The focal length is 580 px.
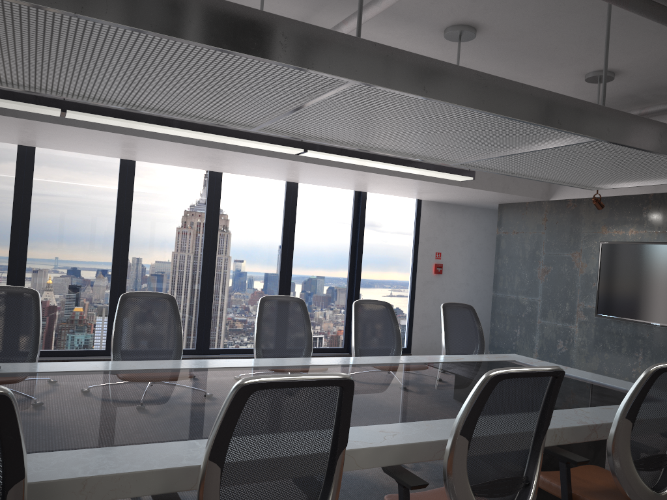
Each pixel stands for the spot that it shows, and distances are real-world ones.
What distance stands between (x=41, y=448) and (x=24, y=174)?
5.68 m

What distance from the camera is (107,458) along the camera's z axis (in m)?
2.02

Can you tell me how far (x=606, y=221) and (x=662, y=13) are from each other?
4.98 m

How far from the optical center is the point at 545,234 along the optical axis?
8.20 m

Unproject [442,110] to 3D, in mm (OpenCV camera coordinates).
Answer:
(566, -725, 2997)

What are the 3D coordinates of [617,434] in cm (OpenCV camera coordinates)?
(128, 83, 260)

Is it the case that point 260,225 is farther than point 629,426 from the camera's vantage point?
Yes

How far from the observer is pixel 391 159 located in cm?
569

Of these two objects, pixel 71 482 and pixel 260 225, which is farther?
pixel 260 225

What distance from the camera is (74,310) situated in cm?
716

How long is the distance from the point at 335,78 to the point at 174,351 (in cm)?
245

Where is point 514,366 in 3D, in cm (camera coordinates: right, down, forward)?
(145, 93, 463)

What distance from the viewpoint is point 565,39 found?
453 cm

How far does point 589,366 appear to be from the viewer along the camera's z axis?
743cm

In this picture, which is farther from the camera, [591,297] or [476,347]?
[591,297]

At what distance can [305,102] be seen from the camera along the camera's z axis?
2.98m

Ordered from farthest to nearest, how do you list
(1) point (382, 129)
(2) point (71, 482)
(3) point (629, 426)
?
1. (1) point (382, 129)
2. (3) point (629, 426)
3. (2) point (71, 482)

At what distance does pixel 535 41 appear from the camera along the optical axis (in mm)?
4614

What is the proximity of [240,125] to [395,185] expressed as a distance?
4.37m

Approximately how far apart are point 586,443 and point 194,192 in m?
5.70

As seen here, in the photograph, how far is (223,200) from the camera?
8000mm

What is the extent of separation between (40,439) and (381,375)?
7.22 feet

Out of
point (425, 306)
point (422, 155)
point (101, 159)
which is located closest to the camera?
point (422, 155)
